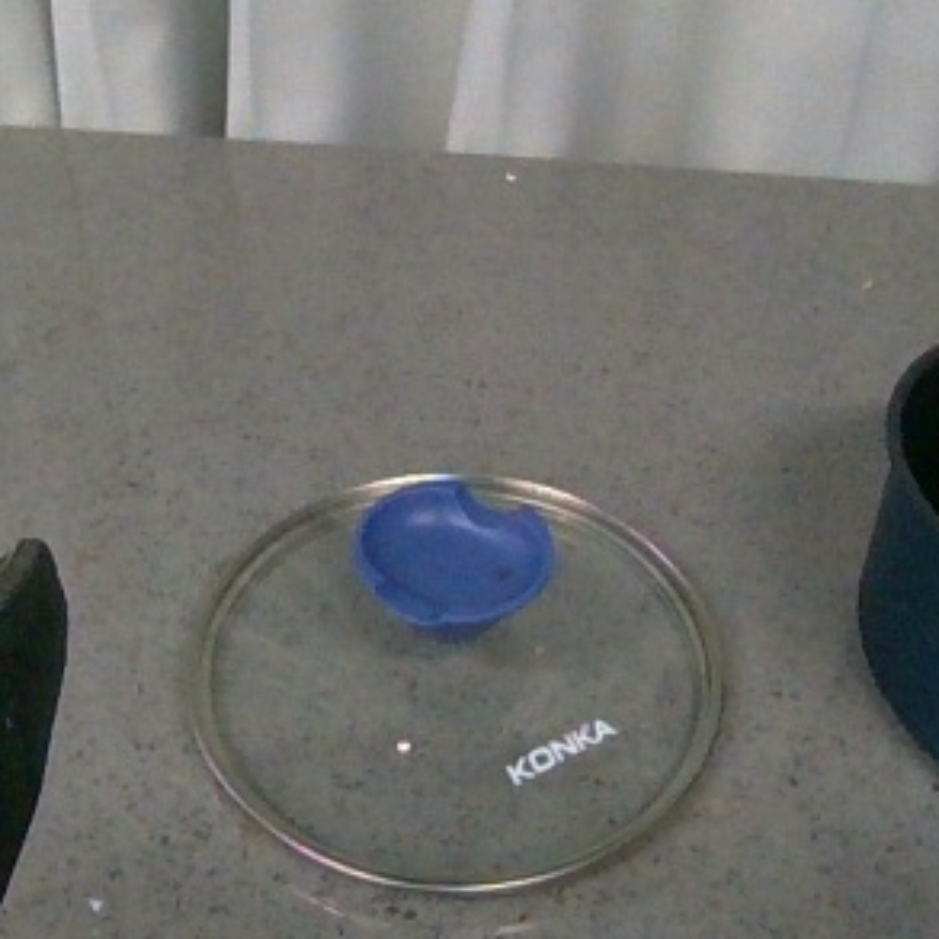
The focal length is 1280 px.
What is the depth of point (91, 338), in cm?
57.4
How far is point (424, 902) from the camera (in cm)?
33.8
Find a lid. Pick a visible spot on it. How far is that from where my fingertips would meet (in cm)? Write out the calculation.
Where the fingertips would meet: at (557, 597), depth ≈ 10.2 cm
Lid: at (431, 732), depth ≈ 38.7 cm
Forward = object depth − fingertip depth = 38.7 − 10.2 = 28.5 cm
Right of the fingertips ≈ -1.3 cm
Down from the fingertips ≈ 10.1 cm
Total distance = √(forward² + right² + down²) = √(28.5² + (-1.3)² + 10.1²) = 30.3 cm
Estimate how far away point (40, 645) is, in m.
0.096
